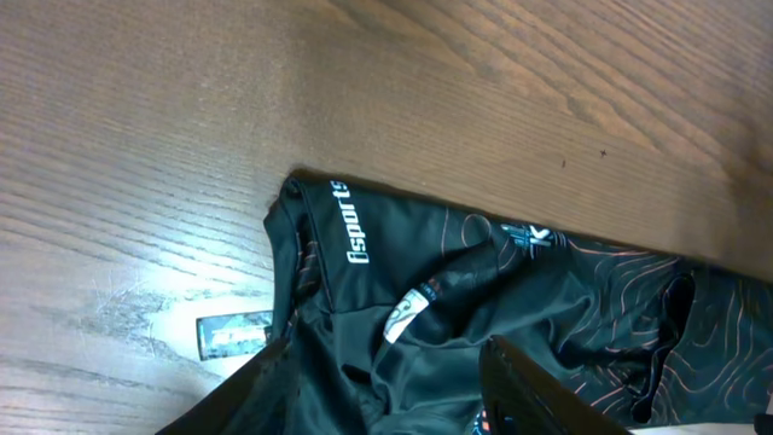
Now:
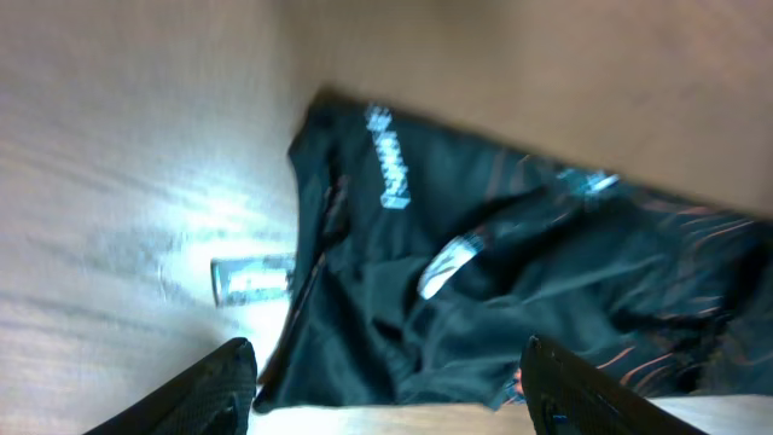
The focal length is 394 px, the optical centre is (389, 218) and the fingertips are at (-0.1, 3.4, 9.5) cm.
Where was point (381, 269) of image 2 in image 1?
[349, 318]
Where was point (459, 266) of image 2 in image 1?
[417, 313]
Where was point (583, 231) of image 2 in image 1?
[524, 276]
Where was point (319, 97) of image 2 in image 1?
[290, 175]
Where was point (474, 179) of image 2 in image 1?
[427, 236]
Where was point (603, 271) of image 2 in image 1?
[544, 311]
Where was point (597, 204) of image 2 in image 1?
[537, 252]
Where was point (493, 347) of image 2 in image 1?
[456, 387]
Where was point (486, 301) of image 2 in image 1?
[444, 343]
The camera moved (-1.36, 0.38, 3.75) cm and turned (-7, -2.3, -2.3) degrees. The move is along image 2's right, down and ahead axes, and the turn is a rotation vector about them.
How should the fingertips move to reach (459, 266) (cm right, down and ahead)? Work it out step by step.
Match in image 1: (417, 313)
Lens distortion: small
With the camera's turn undone = (417, 313) rotated by (7, 2.3, 2.3) degrees = (429, 265)
Disparity in x = 429 − 459 = -30 px
Pixels from centre = 429 − 389 = 40 px
Depth = (focal length × move right − pixels from centre × move ahead) ÷ disparity = (394 × (-1.36) − 40 × 3.75) ÷ (-30) = (-535.84 − 150) ÷ (-30) = -685.84 ÷ (-30) = 22.9 cm
Right of the camera = (x − centre x) × depth ÷ focal length = (459 − 389) × 22.9 ÷ 394 = 4.1 cm
Down from the camera = (y − centre y) × depth ÷ focal length = (266 − 218) × 22.9 ÷ 394 = 2.8 cm
From the fingertips = (right, down, depth) − fingertips = (4.1, 2.8, 22.9) − (-0.1, 3.4, 9.5) = (4.2, -0.6, 13.4) cm
Is that point where the fingertips would close? no
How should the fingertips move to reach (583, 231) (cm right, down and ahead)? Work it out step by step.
Match in image 1: (524, 276)
Lens distortion: small
With the camera's turn undone = (524, 276) rotated by (7, 2.3, 2.3) degrees = (539, 234)
Disparity in x = 539 − 583 = -44 px
Pixels from centre = 539 − 389 = 150 px
Depth = (focal length × move right − pixels from centre × move ahead) ÷ disparity = (394 × (-1.36) − 150 × 3.75) ÷ (-44) = (-535.84 − 562.5) ÷ (-44) = -1098.34 ÷ (-44) = 25.0 cm
Right of the camera = (x − centre x) × depth ÷ focal length = (583 − 389) × 25.0 ÷ 394 = 12.3 cm
Down from the camera = (y − centre y) × depth ÷ focal length = (231 − 218) × 25.0 ÷ 394 = 0.8 cm
From the fingertips = (right, down, depth) − fingertips = (12.3, 0.8, 25.0) − (-0.1, 3.4, 9.5) = (12.4, -2.6, 15.5) cm
Is that point where the fingertips would close? no
